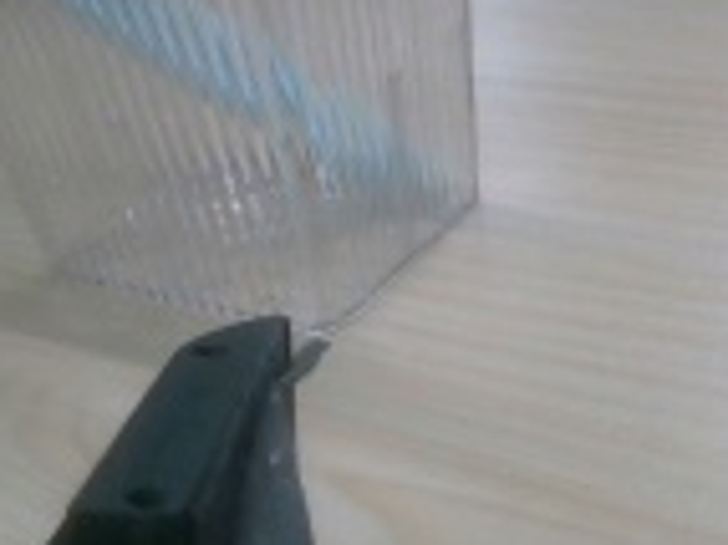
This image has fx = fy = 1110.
What's the camera depth reading for the spot at [150, 277], in cm? Answer: 29.0cm
Give an estimate of the distance between the spot at [486, 196] and the spot at [211, 134]. Report lengths in cm. Answer: 9.7cm
I need to know: is the spot at [435, 2] over 10cm from the camera? Answer: yep
In the actual world, the spot at [425, 297] is how far from the spot at [175, 216], in cm? Answer: 6.3cm
In terms of distance from the camera, by what margin does the spot at [211, 134] exceed the spot at [542, 491], in cm? Answer: 4.1cm
Say the depth of the spot at [486, 196]. Report lengths in cm. Answer: 31.6cm
